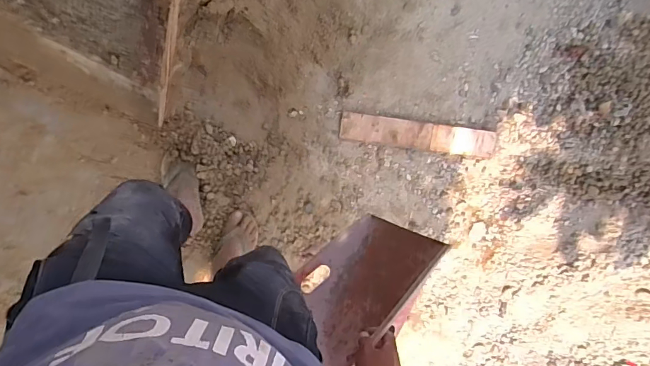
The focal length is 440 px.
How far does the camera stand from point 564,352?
146.7 centimetres

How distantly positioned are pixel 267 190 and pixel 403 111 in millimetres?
512

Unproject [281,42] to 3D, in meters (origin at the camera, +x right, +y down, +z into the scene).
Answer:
(-0.131, -0.421, 1.301)

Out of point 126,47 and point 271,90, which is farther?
point 271,90

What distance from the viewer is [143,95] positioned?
3.629ft

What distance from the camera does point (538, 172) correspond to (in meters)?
1.44

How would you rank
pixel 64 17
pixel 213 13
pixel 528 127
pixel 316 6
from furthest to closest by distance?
pixel 528 127 > pixel 316 6 > pixel 213 13 > pixel 64 17

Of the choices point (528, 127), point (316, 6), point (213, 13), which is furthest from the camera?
point (528, 127)

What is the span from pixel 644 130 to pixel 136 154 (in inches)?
61.14

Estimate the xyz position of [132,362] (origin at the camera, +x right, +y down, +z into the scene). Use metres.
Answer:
(-0.134, 0.125, 0.307)

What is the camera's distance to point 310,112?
1367mm

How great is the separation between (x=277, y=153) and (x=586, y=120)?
3.326 feet

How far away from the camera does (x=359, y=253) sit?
107.4 cm

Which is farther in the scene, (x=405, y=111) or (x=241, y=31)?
(x=405, y=111)

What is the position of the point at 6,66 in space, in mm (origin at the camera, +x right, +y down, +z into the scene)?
(-879, -320, 1214)

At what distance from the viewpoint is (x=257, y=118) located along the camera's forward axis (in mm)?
1344

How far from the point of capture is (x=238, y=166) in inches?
52.20

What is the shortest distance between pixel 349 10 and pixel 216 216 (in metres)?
0.76

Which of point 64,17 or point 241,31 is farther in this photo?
point 241,31

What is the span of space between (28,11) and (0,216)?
55.3 centimetres

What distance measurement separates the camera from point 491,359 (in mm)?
1462

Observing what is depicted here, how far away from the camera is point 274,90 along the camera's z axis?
1.33 m

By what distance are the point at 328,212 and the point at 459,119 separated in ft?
1.76
